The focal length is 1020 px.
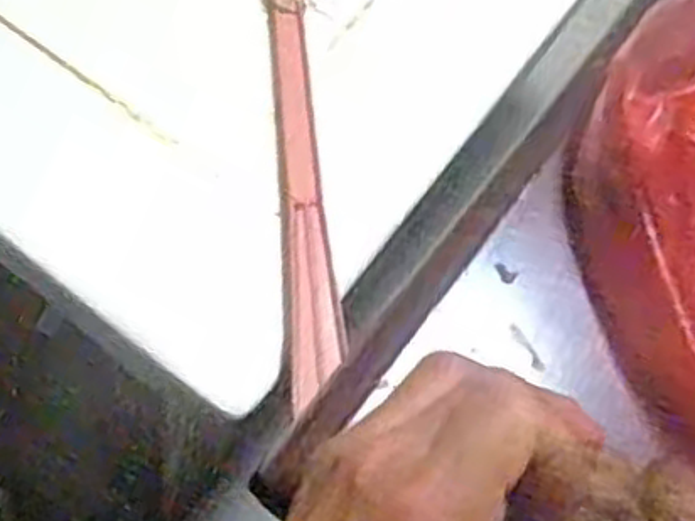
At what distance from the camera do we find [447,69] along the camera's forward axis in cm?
51.5

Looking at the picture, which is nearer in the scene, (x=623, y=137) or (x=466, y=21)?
(x=623, y=137)

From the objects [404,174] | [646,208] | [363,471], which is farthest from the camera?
[404,174]

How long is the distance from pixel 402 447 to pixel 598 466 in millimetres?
69

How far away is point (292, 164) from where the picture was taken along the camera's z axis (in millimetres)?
460

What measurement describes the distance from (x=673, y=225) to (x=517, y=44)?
0.627 ft

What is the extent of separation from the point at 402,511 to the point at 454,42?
0.300 m

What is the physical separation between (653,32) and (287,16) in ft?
0.576

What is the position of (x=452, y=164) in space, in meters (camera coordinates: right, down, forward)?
(0.049, -0.046, 0.493)

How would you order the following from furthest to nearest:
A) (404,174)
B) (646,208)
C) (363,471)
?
1. (404,174)
2. (646,208)
3. (363,471)

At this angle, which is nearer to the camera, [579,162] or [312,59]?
[579,162]

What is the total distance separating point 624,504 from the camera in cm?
32.9

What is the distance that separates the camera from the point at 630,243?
37.7cm

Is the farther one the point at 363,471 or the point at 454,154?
the point at 454,154

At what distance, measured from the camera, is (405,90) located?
19.75 inches

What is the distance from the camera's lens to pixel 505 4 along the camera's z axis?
538 millimetres

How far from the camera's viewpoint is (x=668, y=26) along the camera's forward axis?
0.401m

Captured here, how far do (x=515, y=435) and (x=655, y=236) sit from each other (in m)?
0.116

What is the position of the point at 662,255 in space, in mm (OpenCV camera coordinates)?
(105, -3, 368)

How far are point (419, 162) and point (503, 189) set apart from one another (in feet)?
0.263

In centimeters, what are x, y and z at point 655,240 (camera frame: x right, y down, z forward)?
(10.3, -0.8, 37.0)

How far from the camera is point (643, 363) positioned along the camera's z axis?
375mm

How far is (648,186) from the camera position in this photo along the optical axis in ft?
1.216
